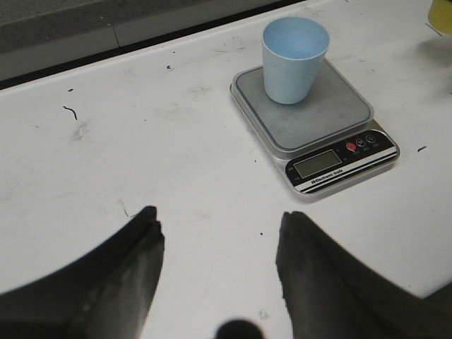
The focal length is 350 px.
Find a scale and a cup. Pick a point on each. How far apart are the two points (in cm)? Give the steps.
Scale: at (323, 140), depth: about 41.6 cm
Cup: at (295, 42), depth: about 42.2 cm
Offset across the image: about 12.5 cm
Depth offset = 42.2 - 41.6 = 0.6 cm
Straight-line distance = sqrt(offset across the image^2 + depth offset^2) = sqrt(12.5^2 + 0.6^2) = 12.5 cm
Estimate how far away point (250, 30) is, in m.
0.589
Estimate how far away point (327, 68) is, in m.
0.482
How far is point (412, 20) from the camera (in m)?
0.602
